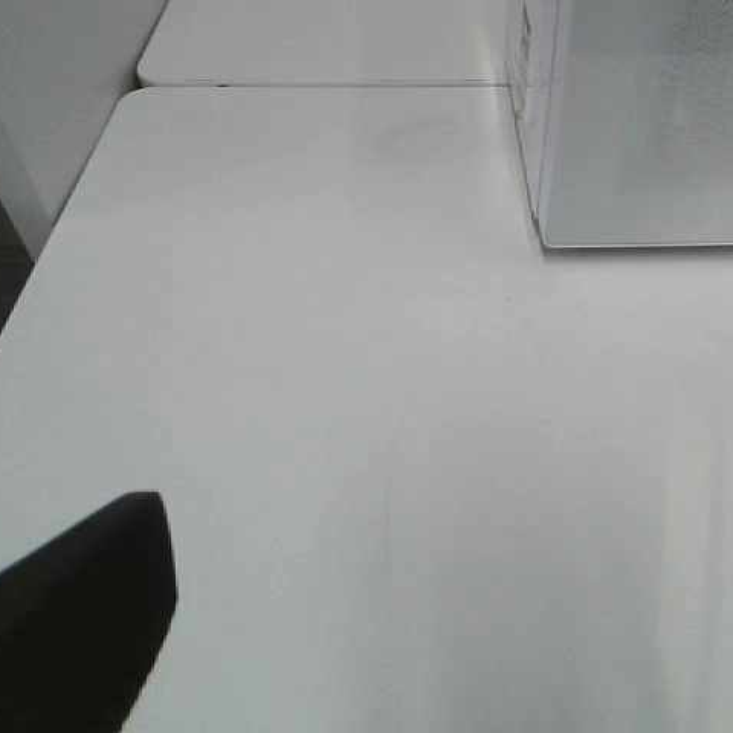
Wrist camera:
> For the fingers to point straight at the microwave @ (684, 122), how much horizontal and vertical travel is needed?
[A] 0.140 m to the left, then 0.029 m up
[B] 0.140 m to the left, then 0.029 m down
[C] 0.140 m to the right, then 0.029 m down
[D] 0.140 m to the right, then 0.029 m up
[D] 0.140 m to the right, then 0.029 m up
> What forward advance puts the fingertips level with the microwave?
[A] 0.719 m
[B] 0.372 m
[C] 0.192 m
[B] 0.372 m
